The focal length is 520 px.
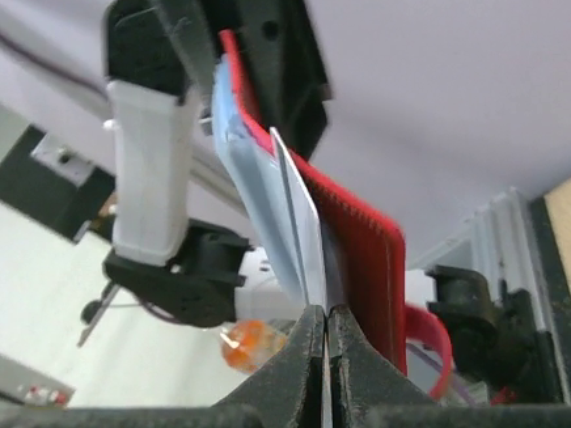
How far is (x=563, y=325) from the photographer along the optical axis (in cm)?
53.3

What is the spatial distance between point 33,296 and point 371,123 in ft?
8.214

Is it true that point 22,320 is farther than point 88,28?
Yes

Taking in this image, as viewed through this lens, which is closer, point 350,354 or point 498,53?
point 350,354

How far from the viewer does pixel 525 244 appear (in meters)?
0.659

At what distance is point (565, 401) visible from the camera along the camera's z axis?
47.7 cm

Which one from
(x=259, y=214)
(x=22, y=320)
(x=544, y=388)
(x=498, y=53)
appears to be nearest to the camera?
(x=259, y=214)

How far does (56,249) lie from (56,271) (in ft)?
0.441

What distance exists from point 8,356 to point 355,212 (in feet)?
9.114

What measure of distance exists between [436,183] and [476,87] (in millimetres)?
162

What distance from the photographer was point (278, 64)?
9.62 inches

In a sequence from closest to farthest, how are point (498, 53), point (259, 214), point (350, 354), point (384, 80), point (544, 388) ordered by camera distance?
1. point (350, 354)
2. point (259, 214)
3. point (544, 388)
4. point (498, 53)
5. point (384, 80)

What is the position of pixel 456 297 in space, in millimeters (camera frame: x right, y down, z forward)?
(171, 83, 496)

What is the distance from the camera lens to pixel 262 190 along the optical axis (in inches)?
8.63

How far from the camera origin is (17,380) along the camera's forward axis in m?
2.551

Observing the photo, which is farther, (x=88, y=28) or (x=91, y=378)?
(x=91, y=378)

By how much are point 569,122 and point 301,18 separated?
525mm

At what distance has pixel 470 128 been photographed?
0.696 metres

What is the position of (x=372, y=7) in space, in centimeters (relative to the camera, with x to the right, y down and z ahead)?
(10.5, -24.5, 62.4)

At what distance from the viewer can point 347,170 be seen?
781mm

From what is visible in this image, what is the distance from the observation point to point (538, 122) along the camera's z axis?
2.180 feet

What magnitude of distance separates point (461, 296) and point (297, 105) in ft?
1.043

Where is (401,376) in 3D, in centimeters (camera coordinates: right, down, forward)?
(2.0, 2.9, 8.7)
